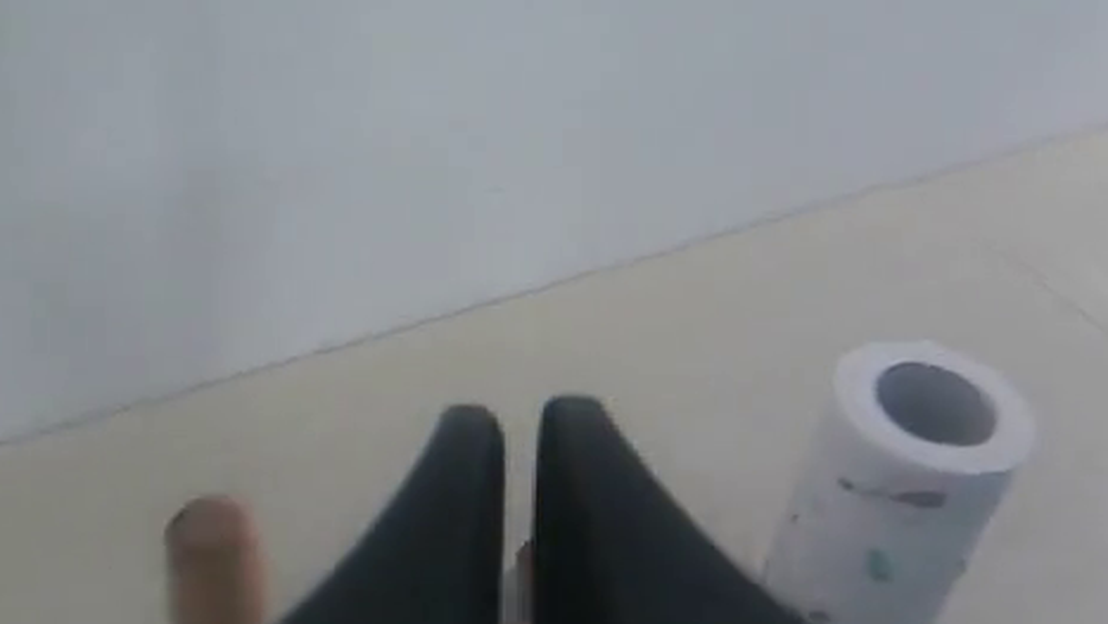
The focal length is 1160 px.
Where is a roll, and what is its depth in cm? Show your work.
Pixel: (928, 433)
Edges: (812, 448), (977, 542)
Size in pixels = sqrt((977 - 812)^2 + (542 - 448)^2) = 190 px
Actual size: about 7.7 cm
Depth = focal length * actual size / size in pixels = 1160 * 7.7 / 190 = 47.0 cm
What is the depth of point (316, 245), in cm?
75.5
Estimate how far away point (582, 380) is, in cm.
82.5
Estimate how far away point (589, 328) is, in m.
0.872
